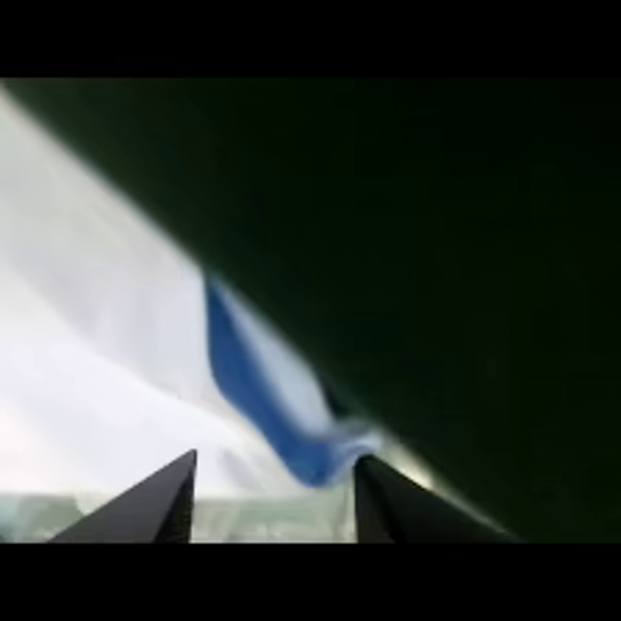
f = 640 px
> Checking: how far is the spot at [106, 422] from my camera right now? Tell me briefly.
29.2 centimetres or so.
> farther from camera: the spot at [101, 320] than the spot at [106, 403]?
no
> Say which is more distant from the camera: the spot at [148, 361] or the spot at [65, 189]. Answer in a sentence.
The spot at [148, 361] is the more distant one.
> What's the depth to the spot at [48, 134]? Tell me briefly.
Close to 18.1 centimetres.
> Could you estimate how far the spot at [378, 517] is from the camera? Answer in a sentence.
It's roughly 16.6 centimetres from the lens.
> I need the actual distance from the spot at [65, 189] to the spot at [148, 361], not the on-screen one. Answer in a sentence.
The distance is about 7.3 centimetres.
